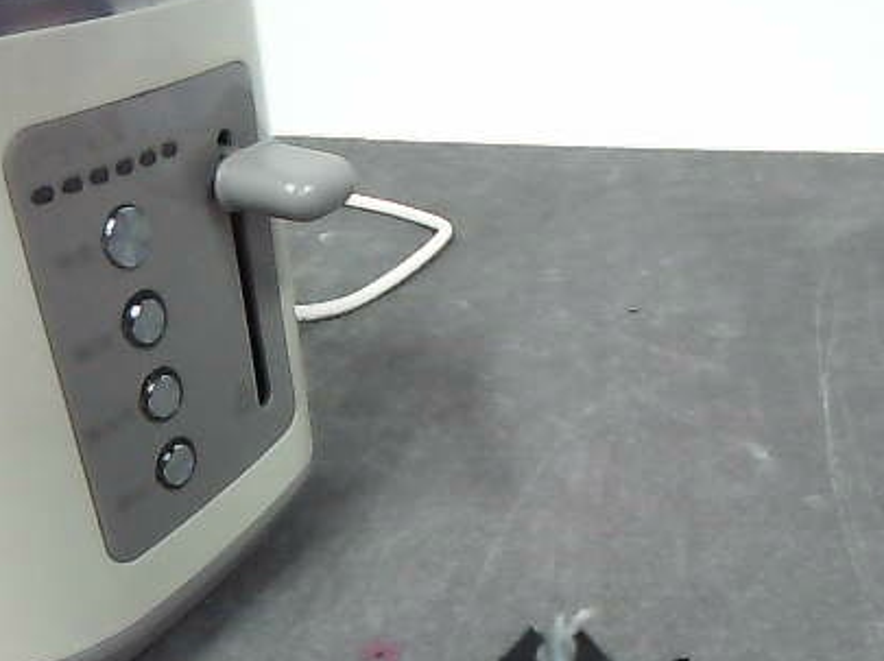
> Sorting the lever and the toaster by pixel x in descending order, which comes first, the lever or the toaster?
The lever.
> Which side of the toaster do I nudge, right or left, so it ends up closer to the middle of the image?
Left.
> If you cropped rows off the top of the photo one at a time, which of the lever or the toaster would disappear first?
The lever.
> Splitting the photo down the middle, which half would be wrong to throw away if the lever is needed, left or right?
Left.
